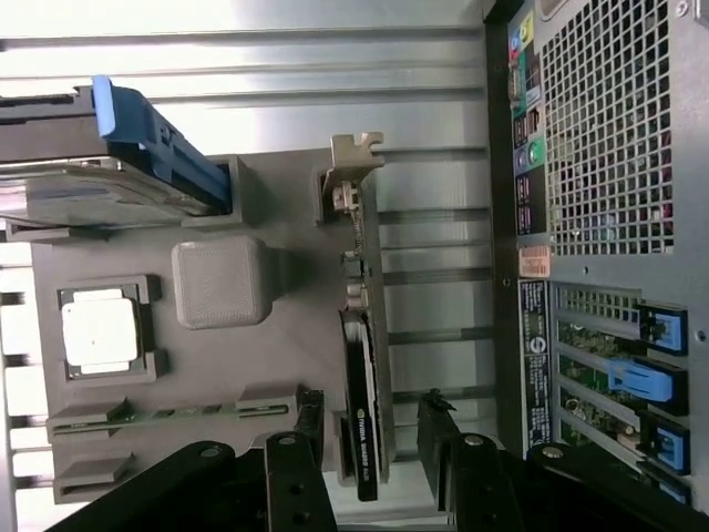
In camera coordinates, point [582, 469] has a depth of 3.5 in.
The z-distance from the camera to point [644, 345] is 6.5 in.
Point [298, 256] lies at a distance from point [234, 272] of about 5.5 in.
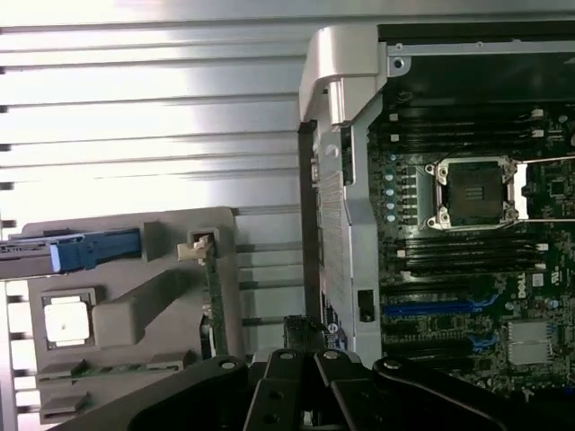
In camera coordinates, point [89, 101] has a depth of 14.6 in.
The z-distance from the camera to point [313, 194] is 14.1 in.
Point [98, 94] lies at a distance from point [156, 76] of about 2.5 in.
